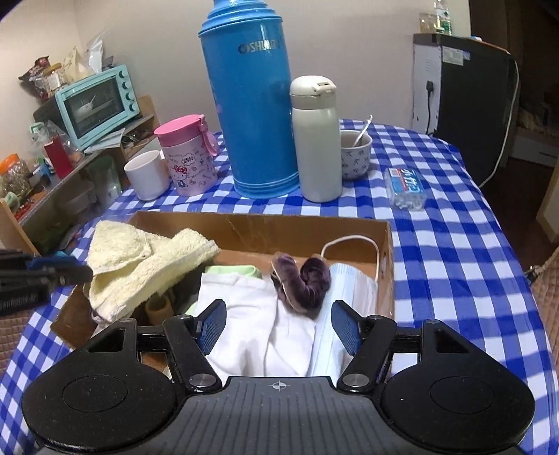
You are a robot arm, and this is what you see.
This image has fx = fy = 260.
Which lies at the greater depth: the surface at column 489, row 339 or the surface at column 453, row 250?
the surface at column 453, row 250
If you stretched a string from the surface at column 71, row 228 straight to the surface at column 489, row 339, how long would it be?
about 134.7 cm
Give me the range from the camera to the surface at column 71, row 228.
about 88.9 cm
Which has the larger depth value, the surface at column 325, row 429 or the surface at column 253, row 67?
the surface at column 253, row 67
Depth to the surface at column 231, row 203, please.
about 42.7 cm
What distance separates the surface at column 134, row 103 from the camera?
about 103.6 cm
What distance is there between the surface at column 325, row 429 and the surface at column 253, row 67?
about 37.6 cm
